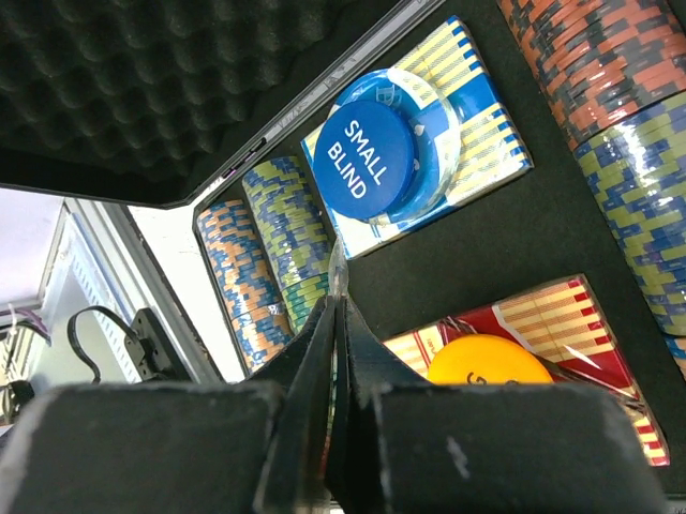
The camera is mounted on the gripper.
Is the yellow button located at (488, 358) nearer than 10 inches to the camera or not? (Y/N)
Y.

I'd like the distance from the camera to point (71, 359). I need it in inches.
23.3

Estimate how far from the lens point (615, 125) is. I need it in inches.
4.9

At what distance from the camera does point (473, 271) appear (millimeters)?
172

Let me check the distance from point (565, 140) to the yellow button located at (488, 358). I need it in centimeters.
8.1

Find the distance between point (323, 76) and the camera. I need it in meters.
0.199

